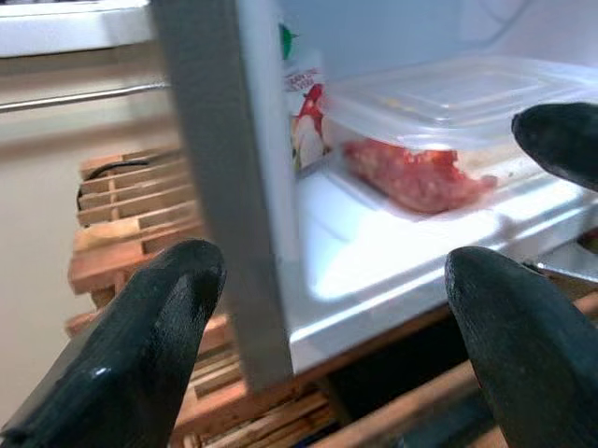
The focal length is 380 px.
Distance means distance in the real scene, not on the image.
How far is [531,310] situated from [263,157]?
0.085 meters

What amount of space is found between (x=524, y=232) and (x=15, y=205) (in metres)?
0.560

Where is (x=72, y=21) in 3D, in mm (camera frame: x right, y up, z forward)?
(-259, 230, 420)

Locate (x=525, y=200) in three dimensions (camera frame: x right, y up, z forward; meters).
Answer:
(0.128, 0.014, 0.217)

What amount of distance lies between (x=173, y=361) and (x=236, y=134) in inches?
2.69

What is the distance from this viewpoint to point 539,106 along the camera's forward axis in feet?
0.403

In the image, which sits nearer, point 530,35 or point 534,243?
point 534,243

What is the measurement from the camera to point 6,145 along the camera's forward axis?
0.447m

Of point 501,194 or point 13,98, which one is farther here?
point 13,98

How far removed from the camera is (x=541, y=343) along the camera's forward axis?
61mm

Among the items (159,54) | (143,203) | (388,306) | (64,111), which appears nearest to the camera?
(159,54)

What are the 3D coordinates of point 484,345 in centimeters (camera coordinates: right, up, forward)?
(3.8, -2.6, 8.0)

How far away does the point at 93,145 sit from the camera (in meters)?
0.487

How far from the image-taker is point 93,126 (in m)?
0.478

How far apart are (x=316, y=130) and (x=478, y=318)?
19.9 centimetres

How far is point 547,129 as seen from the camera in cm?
11.8

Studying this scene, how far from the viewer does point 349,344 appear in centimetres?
17.8

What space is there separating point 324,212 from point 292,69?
3.77 inches

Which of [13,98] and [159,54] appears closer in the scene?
[159,54]

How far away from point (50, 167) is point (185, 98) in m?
0.472

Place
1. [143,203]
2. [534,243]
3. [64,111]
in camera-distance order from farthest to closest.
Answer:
[64,111]
[143,203]
[534,243]

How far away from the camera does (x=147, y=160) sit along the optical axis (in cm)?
48.1

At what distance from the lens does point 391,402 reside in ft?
0.539
